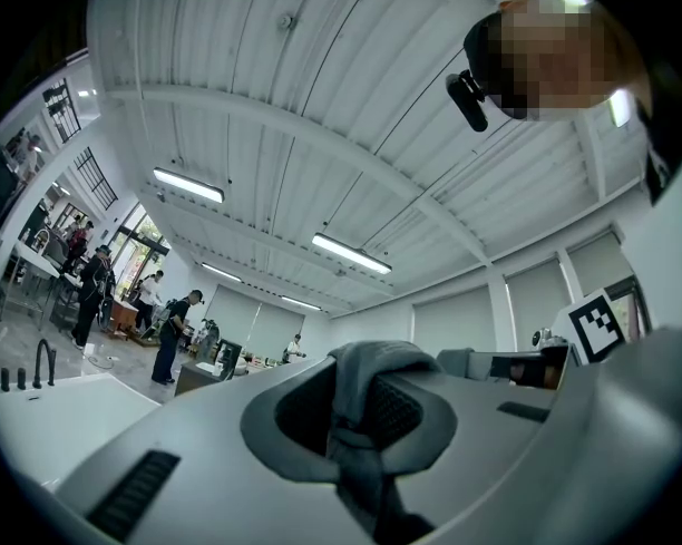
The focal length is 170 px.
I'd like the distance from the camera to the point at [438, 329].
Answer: 261.9 centimetres
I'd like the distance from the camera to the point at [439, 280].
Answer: 260.0 centimetres
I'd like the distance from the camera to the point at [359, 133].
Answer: 122.4 centimetres
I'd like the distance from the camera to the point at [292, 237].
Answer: 274.9 centimetres
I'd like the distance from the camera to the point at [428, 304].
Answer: 303.5 centimetres
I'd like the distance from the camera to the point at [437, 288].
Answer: 284.8 centimetres
